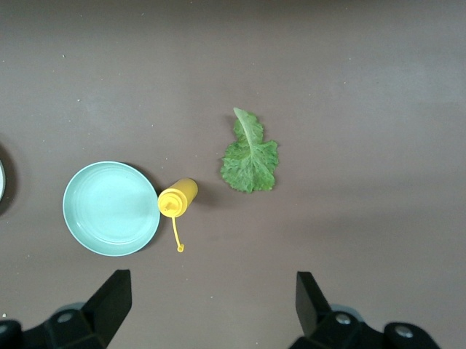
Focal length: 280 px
Q1. If the yellow squeeze bottle at pixel (175, 199) is nudged a bit to the right in the camera view, does the horizontal gap between it and the lettuce leaf shrink?
A1. yes

Q2. If x runs from the photo's left edge rightward, is the lettuce leaf's x minus the yellow squeeze bottle at pixel (175, 199)'s x positive?
A2. yes

